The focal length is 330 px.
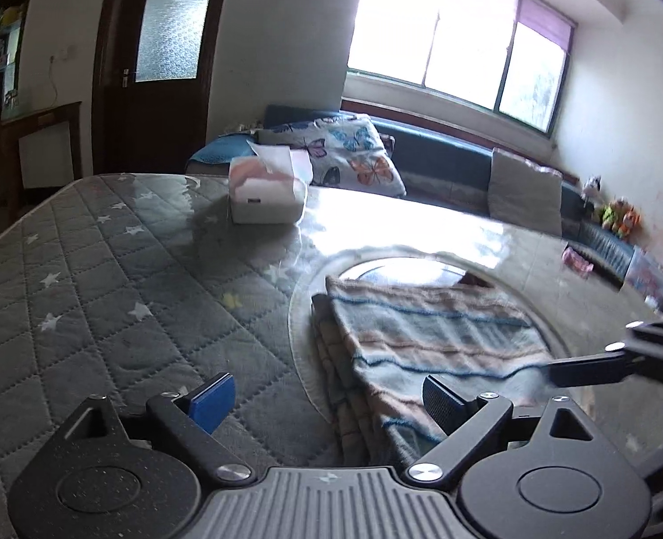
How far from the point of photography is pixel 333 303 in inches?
9.45

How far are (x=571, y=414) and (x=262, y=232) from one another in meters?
0.352

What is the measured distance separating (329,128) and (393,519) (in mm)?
1651

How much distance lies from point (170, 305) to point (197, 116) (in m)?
1.978

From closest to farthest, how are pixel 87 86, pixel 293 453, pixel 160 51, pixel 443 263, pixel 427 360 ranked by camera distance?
pixel 293 453 < pixel 427 360 < pixel 443 263 < pixel 87 86 < pixel 160 51

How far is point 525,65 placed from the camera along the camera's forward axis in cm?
220.8

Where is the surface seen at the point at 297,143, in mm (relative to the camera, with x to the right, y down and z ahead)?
(-158, -589, 1453)

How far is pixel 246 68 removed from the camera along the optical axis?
1602 millimetres

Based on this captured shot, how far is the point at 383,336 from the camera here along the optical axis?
0.225 metres

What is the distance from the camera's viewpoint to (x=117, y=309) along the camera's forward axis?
0.227m

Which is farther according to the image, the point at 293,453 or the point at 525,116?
the point at 525,116

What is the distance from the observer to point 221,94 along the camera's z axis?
1663 millimetres

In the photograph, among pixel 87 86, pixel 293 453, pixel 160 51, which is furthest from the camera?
pixel 160 51

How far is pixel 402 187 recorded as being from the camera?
1.555 meters

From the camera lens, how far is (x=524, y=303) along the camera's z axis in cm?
35.6

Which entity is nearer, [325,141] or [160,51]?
[325,141]

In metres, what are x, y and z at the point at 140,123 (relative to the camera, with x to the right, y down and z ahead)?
(-1.267, -1.007, 1.791)

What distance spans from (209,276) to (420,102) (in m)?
2.509

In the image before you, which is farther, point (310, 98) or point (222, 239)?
point (310, 98)

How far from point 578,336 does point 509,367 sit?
18.6 cm

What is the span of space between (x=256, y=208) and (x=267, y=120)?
4.943 feet

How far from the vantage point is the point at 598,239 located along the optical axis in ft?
5.752

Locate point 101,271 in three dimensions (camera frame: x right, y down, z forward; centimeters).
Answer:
(-22.1, -0.3, 26.3)
